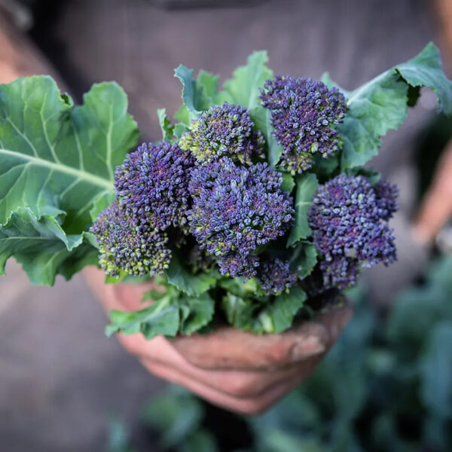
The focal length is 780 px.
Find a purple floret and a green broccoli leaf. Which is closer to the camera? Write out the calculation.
Purple floret: at (238, 212), depth ≈ 41.5 cm
Green broccoli leaf: at (264, 312), depth ≈ 52.2 cm
Compare the depths: 41.5 < 52.2
Closer: purple floret
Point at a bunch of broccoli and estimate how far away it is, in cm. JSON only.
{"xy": [247, 196], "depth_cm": 41.8}
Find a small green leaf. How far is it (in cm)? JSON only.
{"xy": [303, 206], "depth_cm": 46.4}
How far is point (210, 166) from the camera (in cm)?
42.9
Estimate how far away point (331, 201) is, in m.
0.452
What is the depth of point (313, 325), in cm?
53.1
